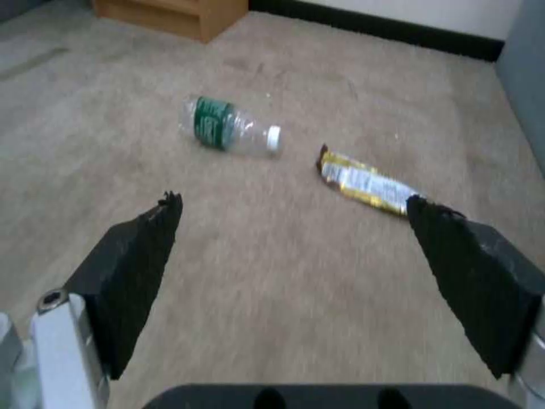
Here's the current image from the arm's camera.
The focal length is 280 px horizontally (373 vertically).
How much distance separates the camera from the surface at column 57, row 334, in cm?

Roughly 6.2 centimeters

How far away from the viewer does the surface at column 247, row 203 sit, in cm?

Roughly 41.8 centimeters

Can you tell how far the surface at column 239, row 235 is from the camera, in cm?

Roughly 37.9 centimeters

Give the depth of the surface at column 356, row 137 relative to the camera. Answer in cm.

Roughly 54.8 centimeters

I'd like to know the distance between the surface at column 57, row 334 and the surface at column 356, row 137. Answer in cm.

Roughly 54.6 centimeters

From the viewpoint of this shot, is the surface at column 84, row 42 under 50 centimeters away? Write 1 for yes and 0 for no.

0

